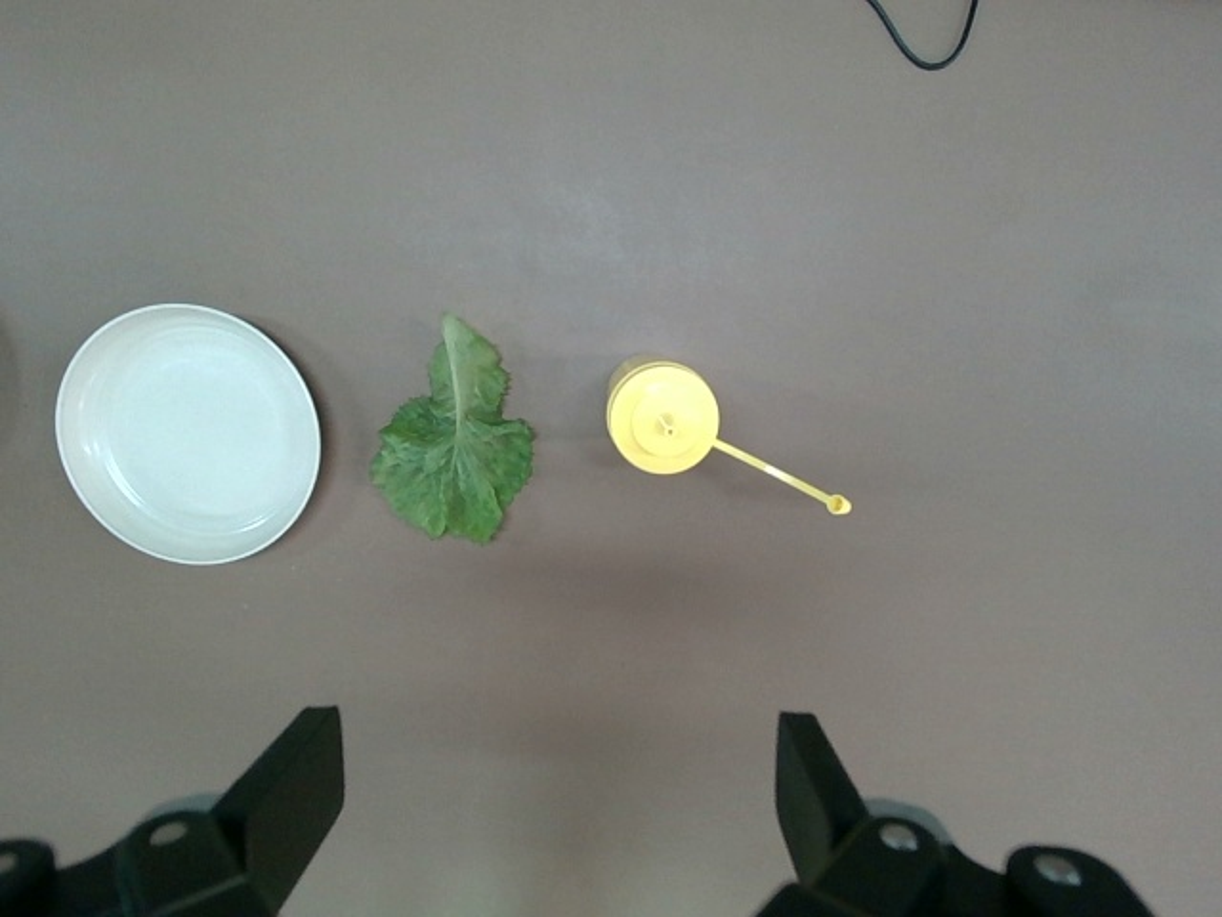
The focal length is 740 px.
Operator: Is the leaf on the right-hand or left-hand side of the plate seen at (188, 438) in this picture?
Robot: right
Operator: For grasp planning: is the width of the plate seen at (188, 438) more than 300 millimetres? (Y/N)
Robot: N
